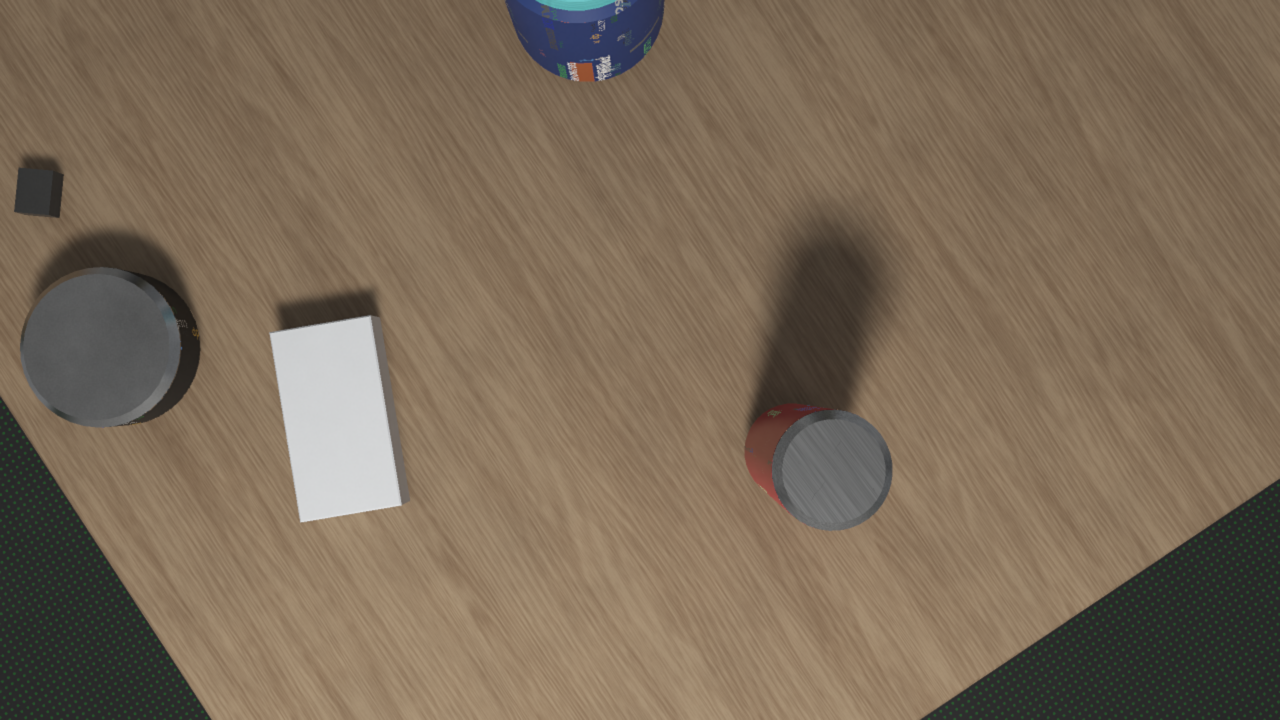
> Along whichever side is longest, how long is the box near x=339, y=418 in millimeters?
My estimate is 102 mm.
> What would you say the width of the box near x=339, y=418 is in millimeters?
Maybe 59 mm.
